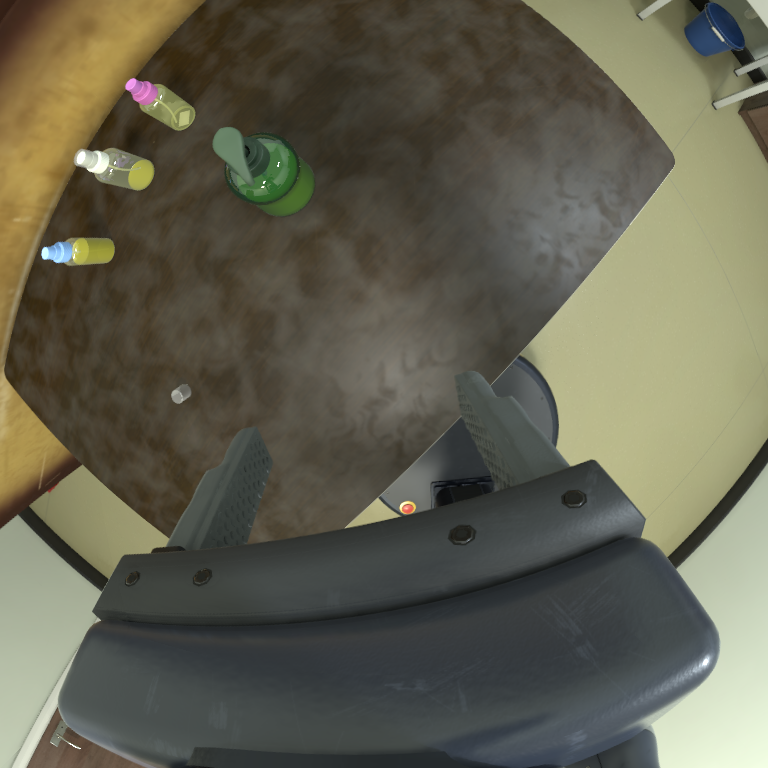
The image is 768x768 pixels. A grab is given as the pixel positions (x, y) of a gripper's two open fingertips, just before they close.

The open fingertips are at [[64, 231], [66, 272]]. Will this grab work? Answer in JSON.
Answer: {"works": true}

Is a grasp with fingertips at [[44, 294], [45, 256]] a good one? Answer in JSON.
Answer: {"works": false, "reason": "misses"}

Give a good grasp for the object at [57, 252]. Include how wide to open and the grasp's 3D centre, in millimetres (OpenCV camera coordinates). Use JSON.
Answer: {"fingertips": [[64, 271], [67, 232]], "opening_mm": 43, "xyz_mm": [-341, -142, 276]}

